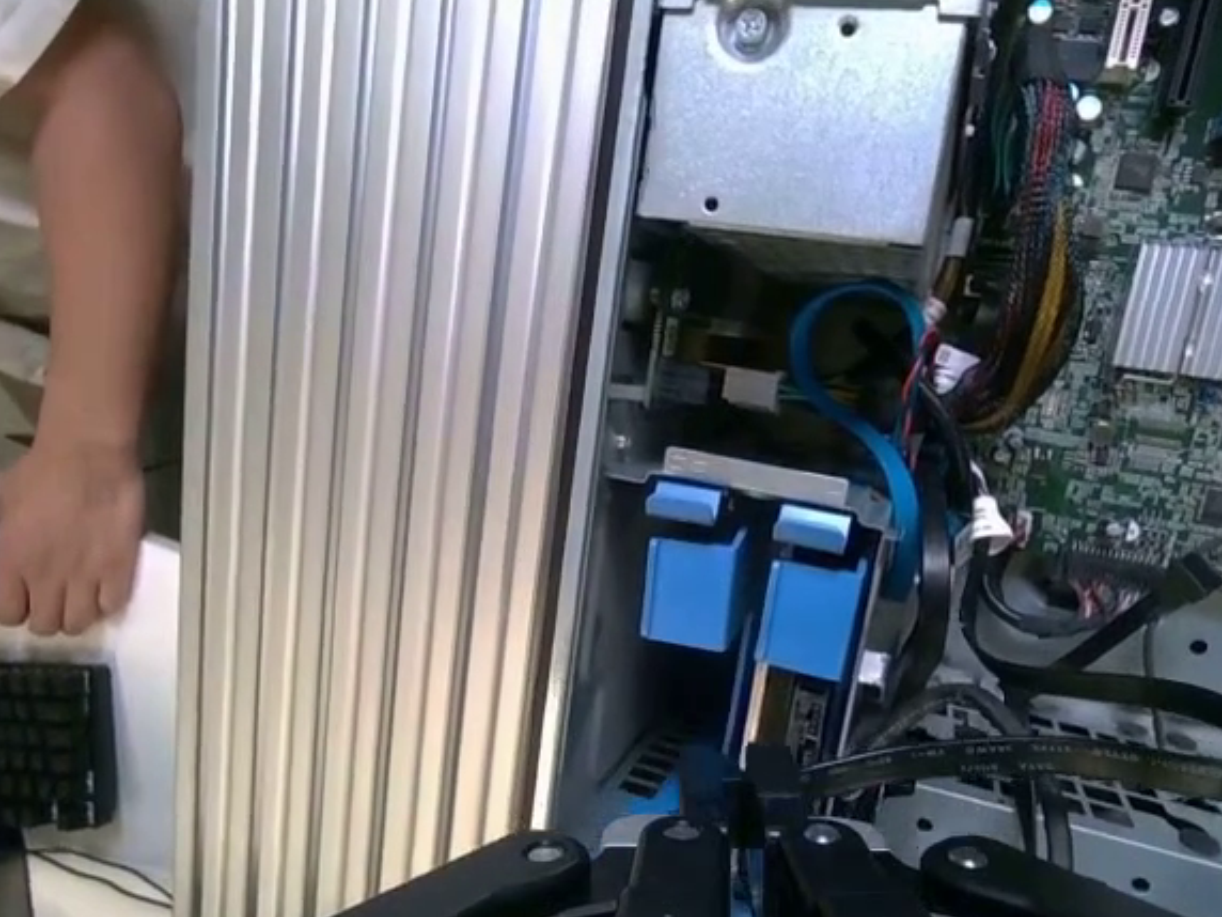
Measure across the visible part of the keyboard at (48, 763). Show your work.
True span ≈ 11.9 cm
Endpoints: (48, 665), (48, 821)
Span in the image = 821 - 665 = 156 px
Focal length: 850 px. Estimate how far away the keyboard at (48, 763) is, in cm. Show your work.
Depth = focal length × true span / span in the image = 850 × 11.9 / 156 = 64.8 cm
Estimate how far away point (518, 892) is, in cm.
9.9
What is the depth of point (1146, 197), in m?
0.28
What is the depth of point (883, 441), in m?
0.23
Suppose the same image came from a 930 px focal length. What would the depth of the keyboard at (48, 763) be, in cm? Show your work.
Depth = focal length × true span / span in the image = 930 × 11.9 / 156 = 70.9 cm
